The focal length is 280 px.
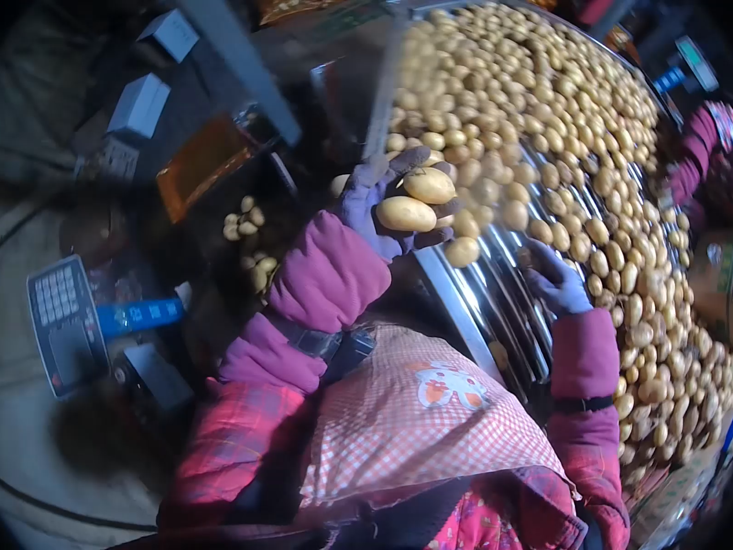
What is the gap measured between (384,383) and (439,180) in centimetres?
19.7

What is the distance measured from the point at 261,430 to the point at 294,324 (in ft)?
0.377

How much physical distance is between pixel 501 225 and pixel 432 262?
0.161m

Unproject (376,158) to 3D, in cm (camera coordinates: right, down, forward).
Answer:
(0.9, -10.7, 24.3)

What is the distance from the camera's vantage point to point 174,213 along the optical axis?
62.9 cm

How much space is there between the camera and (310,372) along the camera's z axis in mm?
276

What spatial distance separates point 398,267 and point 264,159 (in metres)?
0.382

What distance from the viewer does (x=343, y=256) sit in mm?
258

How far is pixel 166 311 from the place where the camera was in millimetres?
621

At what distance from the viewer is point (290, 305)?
0.262 m

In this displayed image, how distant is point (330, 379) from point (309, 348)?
2.28 inches

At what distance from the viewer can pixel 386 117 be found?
1.368 ft

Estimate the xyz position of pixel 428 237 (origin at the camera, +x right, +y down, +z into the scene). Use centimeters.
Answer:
(6.6, -4.0, 29.1)

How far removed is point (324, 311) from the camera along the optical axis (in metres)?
0.266

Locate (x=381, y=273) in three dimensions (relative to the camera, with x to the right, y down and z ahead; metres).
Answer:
(0.015, -0.002, 0.282)

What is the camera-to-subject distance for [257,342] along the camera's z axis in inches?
10.45

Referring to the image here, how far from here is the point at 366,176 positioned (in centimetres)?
24.4
